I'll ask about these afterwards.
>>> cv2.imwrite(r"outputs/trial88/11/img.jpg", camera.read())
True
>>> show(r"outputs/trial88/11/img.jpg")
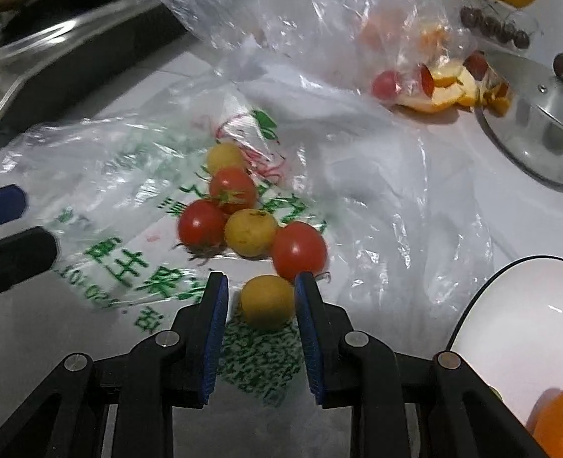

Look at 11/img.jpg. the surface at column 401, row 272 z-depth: 15.4 cm.
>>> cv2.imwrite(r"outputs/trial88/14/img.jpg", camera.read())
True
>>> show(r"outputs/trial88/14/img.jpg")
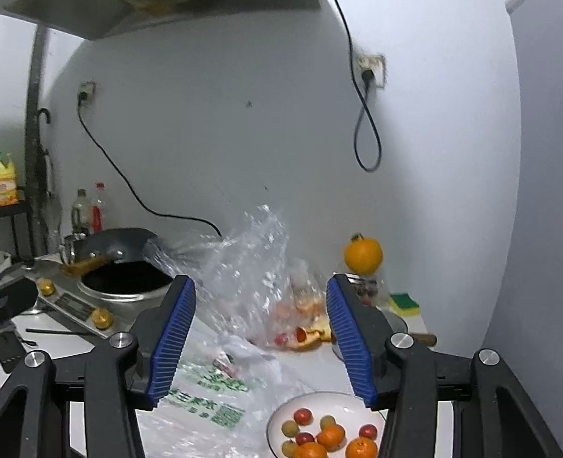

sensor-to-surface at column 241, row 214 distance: 90.1 cm.
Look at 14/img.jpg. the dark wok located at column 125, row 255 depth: 71.1 cm.
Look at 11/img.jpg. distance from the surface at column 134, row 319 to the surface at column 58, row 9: 36.8 cm.
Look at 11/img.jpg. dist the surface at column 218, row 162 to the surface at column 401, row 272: 12.3 cm.
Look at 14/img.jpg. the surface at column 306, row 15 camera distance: 73.1 cm.
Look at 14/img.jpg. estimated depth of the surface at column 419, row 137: 74.8 cm.
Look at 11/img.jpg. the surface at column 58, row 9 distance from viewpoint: 22.3 cm.
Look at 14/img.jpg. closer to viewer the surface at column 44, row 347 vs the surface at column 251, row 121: The surface at column 44, row 347.
